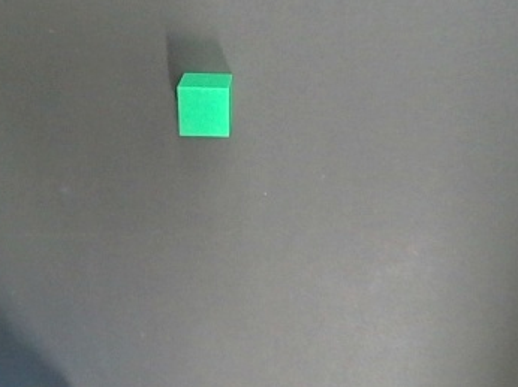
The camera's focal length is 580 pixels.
How wide should I open the fingers to get around the green cube? 1.4 in.
What is the depth value of the green cube? 15.2 in.
